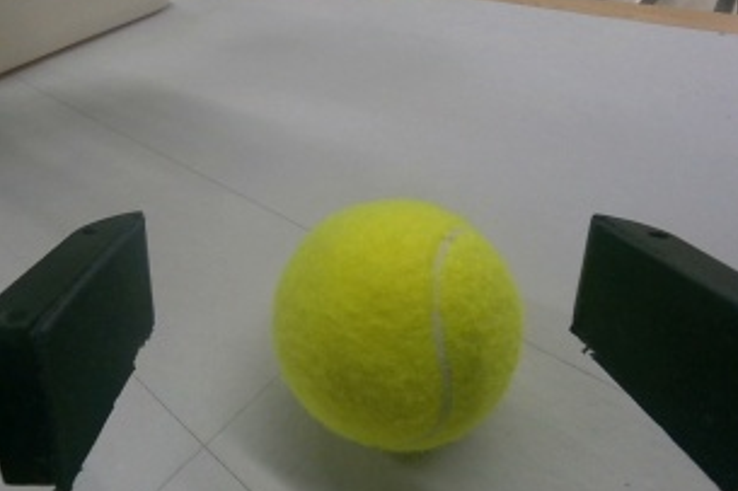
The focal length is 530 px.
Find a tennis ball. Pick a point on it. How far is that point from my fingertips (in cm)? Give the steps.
Where the fingertips would meet: pixel (355, 245), depth ≈ 11.2 cm
Tennis ball: pixel (398, 305), depth ≈ 11.7 cm
Ahead = object depth − fingertip depth = 11.7 − 11.2 = 0.5 cm
Right of the fingertips ≈ 1.0 cm
Down from the fingertips ≈ 1.4 cm
Straight-line distance = √(ahead² + right² + down²) = √(0.5² + 1.0² + 1.4²) = 1.8 cm
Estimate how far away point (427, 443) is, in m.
0.13
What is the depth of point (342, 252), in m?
0.13
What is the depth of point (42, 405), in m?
0.06
